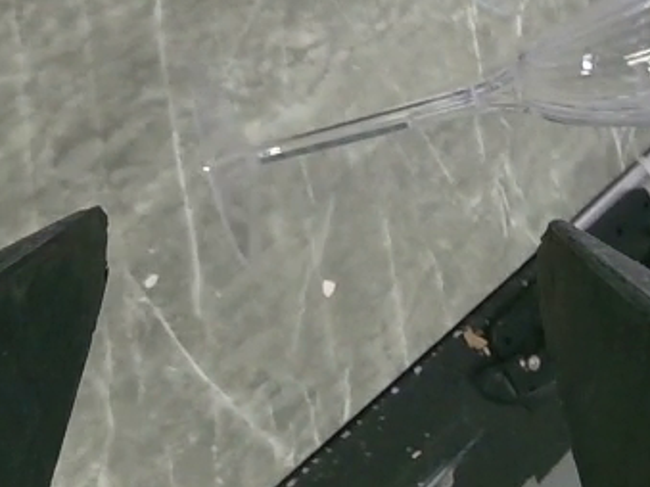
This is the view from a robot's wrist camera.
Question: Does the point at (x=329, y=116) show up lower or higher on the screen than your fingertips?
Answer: Higher.

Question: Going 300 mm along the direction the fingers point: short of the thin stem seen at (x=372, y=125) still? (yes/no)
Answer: No.

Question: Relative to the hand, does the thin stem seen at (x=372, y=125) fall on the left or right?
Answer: right

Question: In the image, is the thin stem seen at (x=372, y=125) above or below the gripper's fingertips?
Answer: Above.

